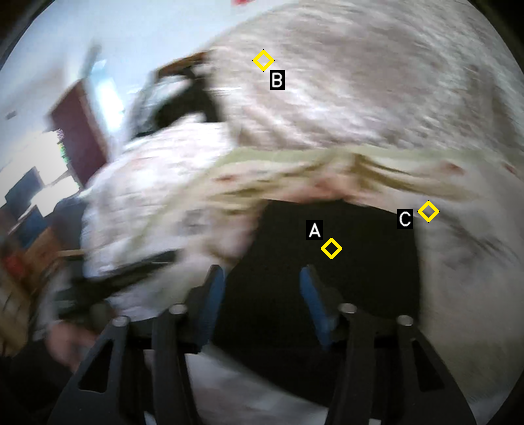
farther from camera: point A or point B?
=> Point B.
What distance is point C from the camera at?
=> 0.198 meters.
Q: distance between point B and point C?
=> 0.585 meters.
